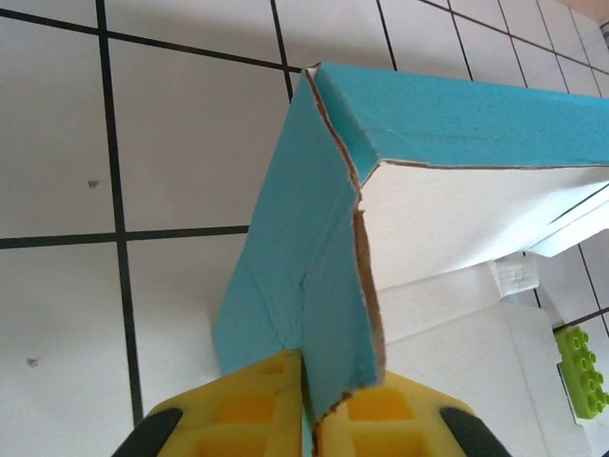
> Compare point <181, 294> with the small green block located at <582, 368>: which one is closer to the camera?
point <181, 294>
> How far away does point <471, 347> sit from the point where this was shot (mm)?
around 248 mm
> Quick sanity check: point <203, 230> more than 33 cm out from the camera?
no
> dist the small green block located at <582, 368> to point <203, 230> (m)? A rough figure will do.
around 0.30 m
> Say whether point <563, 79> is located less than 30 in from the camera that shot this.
yes
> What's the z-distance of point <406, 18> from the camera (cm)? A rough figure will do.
around 31 cm
